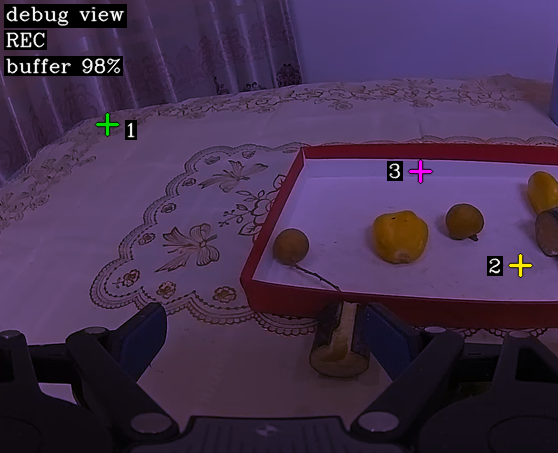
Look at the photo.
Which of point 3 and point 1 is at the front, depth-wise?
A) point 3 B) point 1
A
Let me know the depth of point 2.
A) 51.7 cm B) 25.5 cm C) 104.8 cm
B
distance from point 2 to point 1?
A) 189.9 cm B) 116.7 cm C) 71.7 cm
C
